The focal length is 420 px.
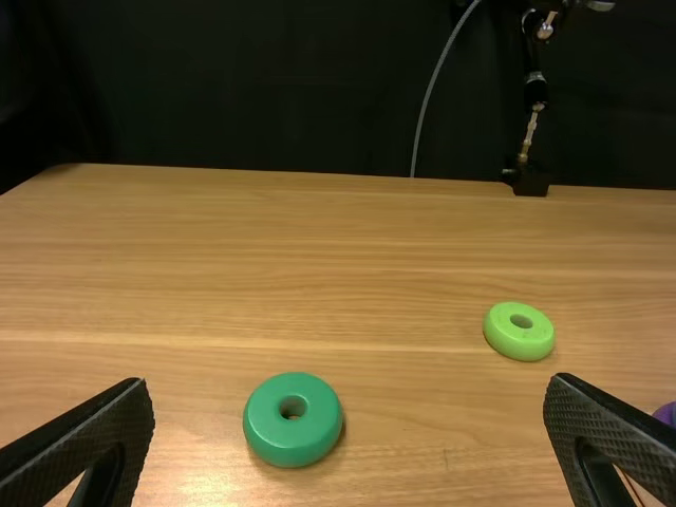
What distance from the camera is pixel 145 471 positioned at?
0.222 metres

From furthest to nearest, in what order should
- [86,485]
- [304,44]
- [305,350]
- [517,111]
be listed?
[517,111], [304,44], [305,350], [86,485]

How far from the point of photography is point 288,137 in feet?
2.266

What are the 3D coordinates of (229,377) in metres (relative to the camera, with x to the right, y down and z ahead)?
(-0.076, 0.086, 0.281)

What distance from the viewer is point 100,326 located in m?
0.315

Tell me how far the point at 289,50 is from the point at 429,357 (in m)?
0.516

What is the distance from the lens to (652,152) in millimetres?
713

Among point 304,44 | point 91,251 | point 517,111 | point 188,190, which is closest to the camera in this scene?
point 91,251

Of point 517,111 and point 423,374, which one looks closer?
point 423,374

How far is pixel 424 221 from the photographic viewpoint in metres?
0.496

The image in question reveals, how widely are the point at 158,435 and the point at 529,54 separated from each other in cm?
63.4

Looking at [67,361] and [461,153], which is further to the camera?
[461,153]

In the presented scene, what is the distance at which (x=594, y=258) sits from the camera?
443 millimetres

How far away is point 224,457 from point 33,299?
0.754ft

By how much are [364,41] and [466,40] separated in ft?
0.496

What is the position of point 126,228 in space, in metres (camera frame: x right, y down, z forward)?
(-0.233, -0.024, 0.444)

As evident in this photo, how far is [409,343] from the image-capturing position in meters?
0.317

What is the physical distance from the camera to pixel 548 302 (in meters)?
0.372

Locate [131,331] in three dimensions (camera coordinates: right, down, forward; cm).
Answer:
(-16.0, 6.1, 31.3)

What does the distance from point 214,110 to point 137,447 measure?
0.666 m

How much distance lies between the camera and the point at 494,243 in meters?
0.459

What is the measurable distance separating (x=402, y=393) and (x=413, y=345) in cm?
4.8

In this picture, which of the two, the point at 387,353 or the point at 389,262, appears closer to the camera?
the point at 387,353
